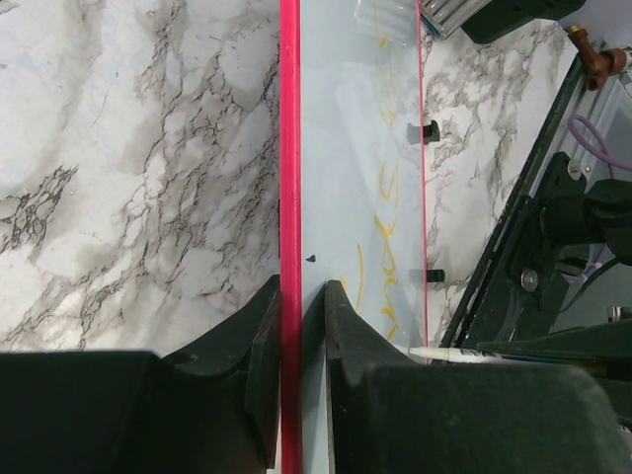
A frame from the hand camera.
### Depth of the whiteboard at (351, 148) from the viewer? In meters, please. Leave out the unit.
0.185

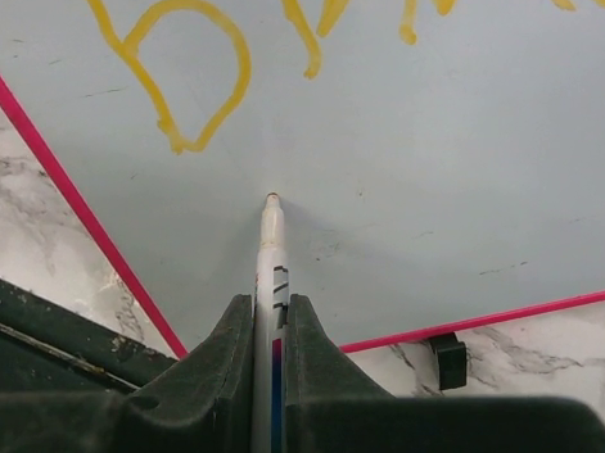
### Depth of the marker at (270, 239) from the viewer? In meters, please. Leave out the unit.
0.164

